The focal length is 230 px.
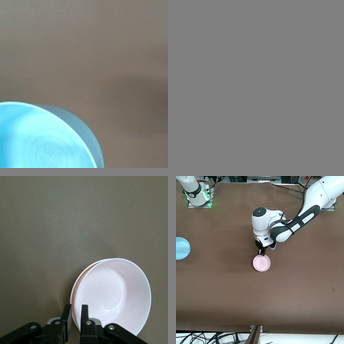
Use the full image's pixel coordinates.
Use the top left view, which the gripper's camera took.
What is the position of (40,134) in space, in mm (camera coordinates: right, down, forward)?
(-37, 43, 199)

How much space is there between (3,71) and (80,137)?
378mm

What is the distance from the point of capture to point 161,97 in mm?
445

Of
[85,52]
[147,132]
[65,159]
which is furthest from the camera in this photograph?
[147,132]

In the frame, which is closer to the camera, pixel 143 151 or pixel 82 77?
pixel 82 77

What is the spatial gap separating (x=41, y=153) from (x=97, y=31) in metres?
0.28

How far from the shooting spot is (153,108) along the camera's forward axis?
45.6cm

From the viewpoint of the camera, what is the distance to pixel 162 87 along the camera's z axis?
17.26 inches

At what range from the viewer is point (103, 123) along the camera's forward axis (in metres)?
0.48

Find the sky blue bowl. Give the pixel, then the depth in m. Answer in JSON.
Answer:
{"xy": [21, 164], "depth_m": 0.203}

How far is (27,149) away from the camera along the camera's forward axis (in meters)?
0.20

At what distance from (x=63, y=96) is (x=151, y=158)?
0.24 meters

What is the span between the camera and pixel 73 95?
0.48m

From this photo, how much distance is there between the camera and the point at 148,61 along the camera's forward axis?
428mm

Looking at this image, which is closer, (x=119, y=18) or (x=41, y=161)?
(x=41, y=161)

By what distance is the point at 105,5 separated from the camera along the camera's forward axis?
0.41 m

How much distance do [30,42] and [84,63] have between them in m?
0.11

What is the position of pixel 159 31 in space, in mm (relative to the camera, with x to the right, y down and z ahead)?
(137, -95, 409)
